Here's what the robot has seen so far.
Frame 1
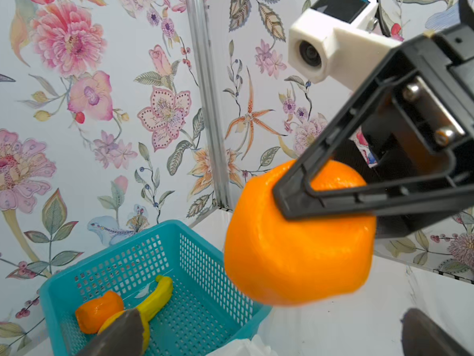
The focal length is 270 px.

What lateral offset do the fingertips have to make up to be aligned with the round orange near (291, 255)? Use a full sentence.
Taken left-right from the claw, the round orange near (291, 255) is located 0.8 cm to the right.
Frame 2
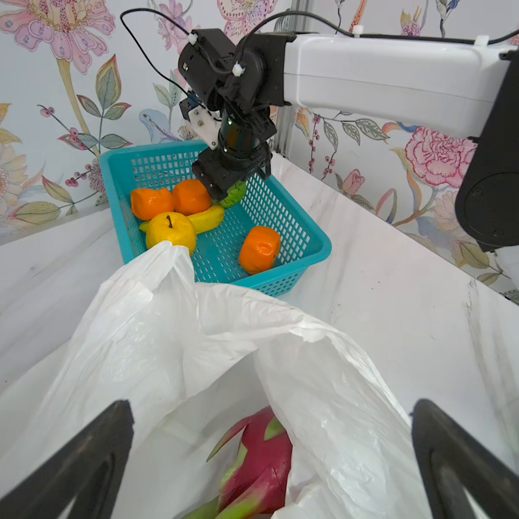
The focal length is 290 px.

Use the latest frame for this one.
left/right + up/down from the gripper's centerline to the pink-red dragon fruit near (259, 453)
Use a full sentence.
The in-plane displacement between the gripper axis and the pink-red dragon fruit near (259, 453) amounts to 1.0 cm to the left and 17.7 cm down.
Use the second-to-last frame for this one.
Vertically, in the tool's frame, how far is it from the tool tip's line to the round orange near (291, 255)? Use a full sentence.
In the gripper's frame, the round orange near (291, 255) sits relative to its pointing line, up or down, at 1.7 cm up.
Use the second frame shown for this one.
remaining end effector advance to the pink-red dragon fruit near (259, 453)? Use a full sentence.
The pink-red dragon fruit near (259, 453) lies ahead of the gripper tips, along the gripper axis, by 9.5 cm.
